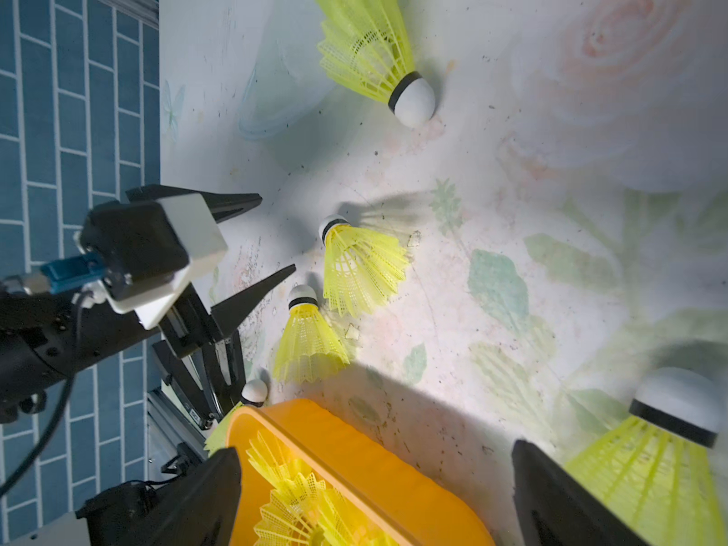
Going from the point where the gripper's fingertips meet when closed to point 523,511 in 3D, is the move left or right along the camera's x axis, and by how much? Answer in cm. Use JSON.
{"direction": "right", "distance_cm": 4.4}

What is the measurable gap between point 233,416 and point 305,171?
221 millimetres

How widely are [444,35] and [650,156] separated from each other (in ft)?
0.458

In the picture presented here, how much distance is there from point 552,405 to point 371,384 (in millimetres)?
130

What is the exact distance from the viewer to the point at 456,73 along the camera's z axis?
201 millimetres

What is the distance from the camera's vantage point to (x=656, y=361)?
141mm

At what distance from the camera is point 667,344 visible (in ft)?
0.453

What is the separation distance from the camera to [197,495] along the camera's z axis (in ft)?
0.236

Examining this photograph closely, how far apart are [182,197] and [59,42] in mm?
682

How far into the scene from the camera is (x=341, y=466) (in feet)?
0.654

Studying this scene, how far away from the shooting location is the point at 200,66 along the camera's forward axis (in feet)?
1.467

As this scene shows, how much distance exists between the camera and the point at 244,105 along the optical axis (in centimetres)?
37.1

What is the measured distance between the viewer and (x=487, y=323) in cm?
19.0

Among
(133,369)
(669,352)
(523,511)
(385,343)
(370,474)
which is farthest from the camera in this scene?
(133,369)

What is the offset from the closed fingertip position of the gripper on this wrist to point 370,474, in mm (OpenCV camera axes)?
(3, 71, 106)

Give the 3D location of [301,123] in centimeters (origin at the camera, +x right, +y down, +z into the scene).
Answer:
(-6.0, -13.5, 30.3)

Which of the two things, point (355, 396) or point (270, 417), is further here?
point (355, 396)

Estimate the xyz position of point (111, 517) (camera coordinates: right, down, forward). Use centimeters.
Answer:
(-31.1, 28.1, 37.1)

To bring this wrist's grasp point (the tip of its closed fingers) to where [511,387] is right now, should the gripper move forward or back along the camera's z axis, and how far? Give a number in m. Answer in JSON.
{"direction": "forward", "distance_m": 0.087}

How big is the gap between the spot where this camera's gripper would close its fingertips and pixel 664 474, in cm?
12.2

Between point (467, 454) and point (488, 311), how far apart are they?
0.091 metres

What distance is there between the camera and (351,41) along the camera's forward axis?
0.213 m

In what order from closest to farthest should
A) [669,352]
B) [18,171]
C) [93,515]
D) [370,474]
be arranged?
1. [669,352]
2. [370,474]
3. [93,515]
4. [18,171]

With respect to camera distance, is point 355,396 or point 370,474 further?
point 355,396

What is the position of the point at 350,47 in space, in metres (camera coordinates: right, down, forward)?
(-0.009, -0.145, 0.215)

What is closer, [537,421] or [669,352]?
[669,352]

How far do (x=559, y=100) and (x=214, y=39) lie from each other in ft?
1.467
